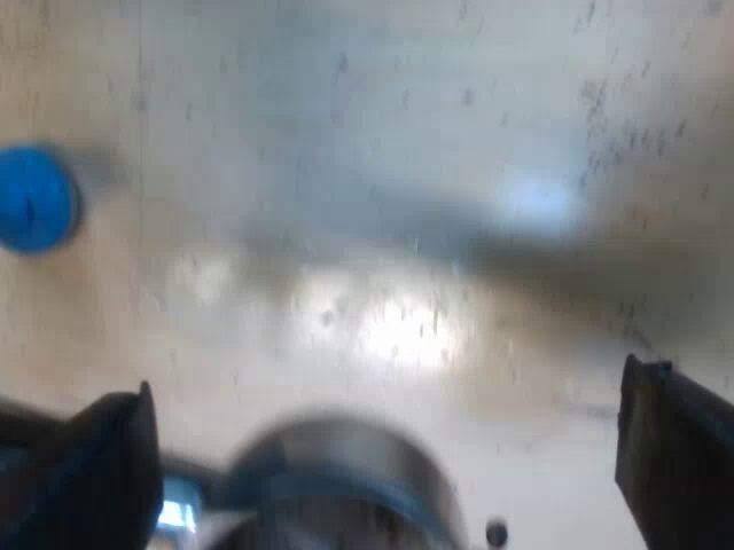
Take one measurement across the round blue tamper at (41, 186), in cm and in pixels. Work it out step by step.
Real size ~ 5.1 cm
Opposite edges: (41, 144), (41, 252)
Apparent size = 252 - 144 = 108 px
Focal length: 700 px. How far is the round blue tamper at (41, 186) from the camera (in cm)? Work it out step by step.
Depth = focal length * real size / apparent size = 700 * 5.1 / 108 = 33.1 cm
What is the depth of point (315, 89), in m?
0.282
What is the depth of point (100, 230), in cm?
32.8
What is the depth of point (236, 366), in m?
0.313
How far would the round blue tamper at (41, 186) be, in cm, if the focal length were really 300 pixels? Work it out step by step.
Depth = focal length * real size / apparent size = 300 * 5.1 / 108 = 14.2 cm
